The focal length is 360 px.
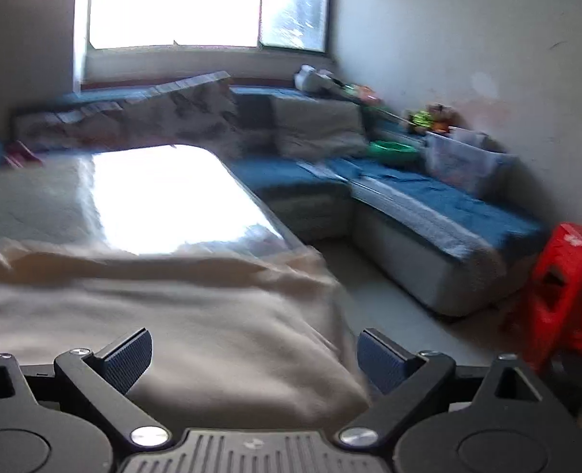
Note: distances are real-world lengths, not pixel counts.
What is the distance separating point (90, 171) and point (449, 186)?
65.54 inches

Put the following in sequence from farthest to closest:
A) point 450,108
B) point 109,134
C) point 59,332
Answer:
1. point 450,108
2. point 109,134
3. point 59,332

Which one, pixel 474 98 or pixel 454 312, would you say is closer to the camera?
pixel 454 312

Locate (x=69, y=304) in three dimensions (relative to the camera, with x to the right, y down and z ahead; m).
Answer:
(-0.127, 0.039, 0.174)

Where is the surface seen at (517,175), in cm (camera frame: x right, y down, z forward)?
(121.1, -32.4, 158.8)

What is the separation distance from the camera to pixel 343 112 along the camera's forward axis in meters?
2.15

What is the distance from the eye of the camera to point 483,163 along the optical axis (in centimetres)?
153.5

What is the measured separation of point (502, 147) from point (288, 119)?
4.132 feet

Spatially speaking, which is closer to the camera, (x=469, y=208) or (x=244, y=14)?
(x=469, y=208)

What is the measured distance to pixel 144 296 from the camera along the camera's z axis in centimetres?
20.6

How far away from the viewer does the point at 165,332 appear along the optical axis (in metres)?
0.18

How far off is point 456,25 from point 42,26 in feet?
7.82

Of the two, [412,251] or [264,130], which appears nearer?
[412,251]

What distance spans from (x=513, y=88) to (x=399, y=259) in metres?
1.14

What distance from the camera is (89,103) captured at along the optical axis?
159.0 cm

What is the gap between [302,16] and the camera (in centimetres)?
267.7

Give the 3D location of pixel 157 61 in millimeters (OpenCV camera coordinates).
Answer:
(-953, -1309, 2257)

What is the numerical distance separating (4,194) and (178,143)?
1.45 meters

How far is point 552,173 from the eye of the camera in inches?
54.33

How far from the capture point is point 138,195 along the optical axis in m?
0.42

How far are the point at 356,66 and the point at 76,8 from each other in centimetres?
210.4

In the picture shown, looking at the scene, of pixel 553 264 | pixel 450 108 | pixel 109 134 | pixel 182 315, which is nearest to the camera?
pixel 182 315

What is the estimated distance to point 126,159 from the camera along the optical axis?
0.56 meters
